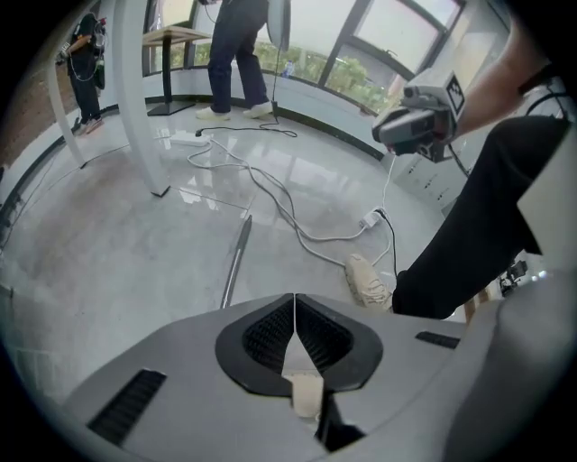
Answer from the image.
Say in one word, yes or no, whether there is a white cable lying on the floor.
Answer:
Yes
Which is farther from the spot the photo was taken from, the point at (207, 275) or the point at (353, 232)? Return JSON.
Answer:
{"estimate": "point at (353, 232)"}
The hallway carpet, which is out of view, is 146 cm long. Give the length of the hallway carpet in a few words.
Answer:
146 cm
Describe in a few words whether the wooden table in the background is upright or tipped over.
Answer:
Standing upright
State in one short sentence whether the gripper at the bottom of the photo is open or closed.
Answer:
The gripper is closed.
